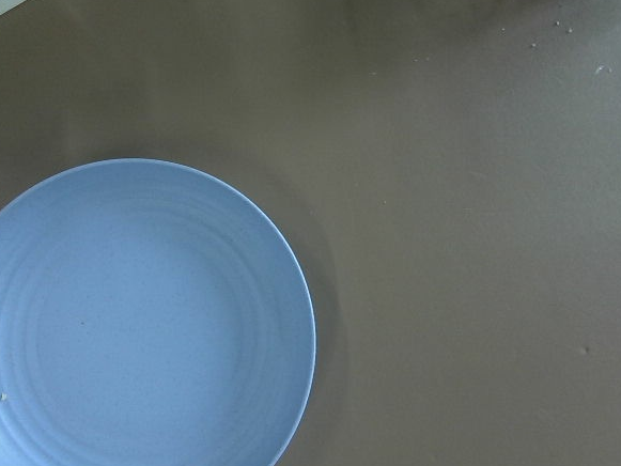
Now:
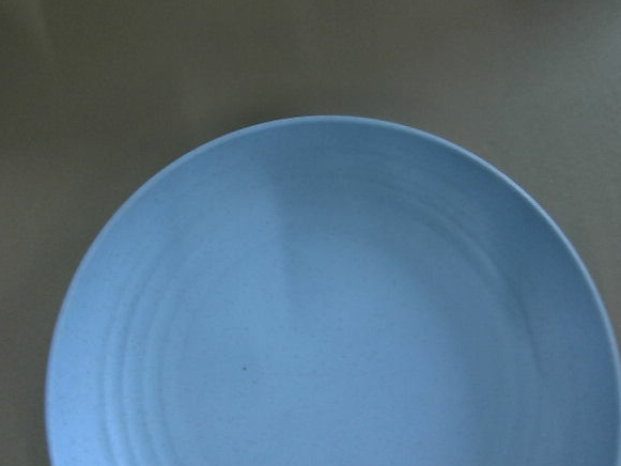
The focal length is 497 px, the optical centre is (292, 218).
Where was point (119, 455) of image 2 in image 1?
out of view
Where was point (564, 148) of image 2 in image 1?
[319, 191]
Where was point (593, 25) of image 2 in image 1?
[348, 110]
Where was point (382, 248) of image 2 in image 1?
[186, 250]
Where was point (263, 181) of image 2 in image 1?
[107, 198]
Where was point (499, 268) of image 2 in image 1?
[259, 268]
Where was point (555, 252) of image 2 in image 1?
[288, 259]
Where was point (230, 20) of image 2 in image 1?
[102, 89]
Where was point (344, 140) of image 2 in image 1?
[159, 176]
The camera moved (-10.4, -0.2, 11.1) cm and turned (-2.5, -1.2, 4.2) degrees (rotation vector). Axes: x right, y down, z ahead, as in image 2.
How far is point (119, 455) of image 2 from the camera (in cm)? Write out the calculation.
Match in image 1: out of view, so can't triangulate
Depth by eye ≈ 21.0 cm
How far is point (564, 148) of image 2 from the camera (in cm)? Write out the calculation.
Match in image 1: (319, 191)
Lens distortion: small
Corrected for the turn = (319, 191) rotated by (2.5, 1.2, -4.2) degrees = (327, 167)
Shift in x = 327 - 564 = -237 px
Pixels from centre = 327 - 292 = 35 px
Depth = (focal length · move right - pixels from centre · move ahead) / shift = (497 · (-10.4) - 35 · 11.1) / (-237) = (-5168.8 - 388.5) / (-237) = -5557.3 / (-237) = 23.4 cm
